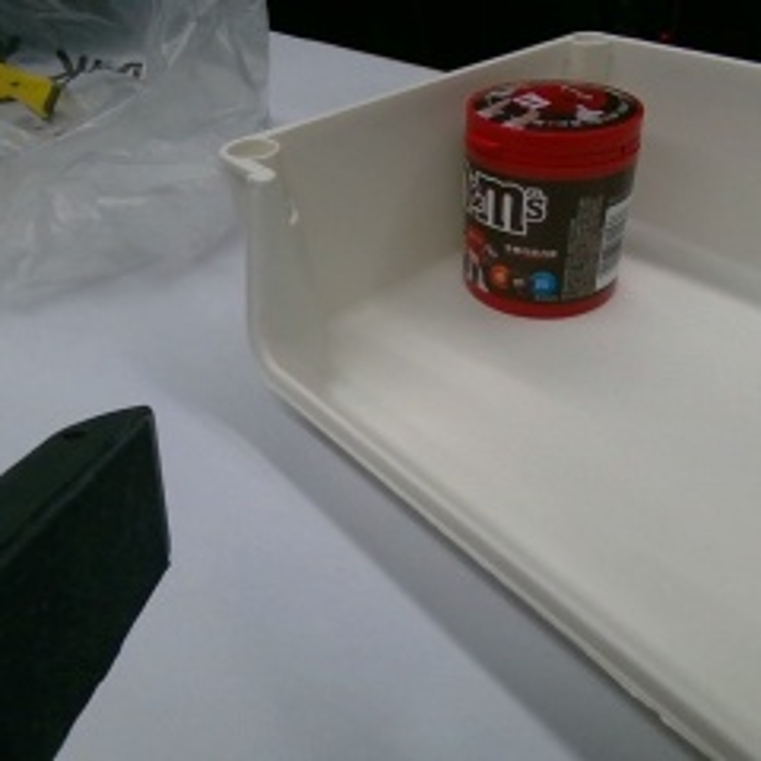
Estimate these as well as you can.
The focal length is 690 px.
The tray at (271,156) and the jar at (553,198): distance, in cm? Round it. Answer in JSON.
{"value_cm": 10}

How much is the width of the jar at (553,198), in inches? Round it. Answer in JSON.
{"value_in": 2}

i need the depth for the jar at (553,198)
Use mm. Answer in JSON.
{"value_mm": 248}

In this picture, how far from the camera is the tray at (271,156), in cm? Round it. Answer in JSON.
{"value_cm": 22}

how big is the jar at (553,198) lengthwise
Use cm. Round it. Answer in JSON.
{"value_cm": 9}

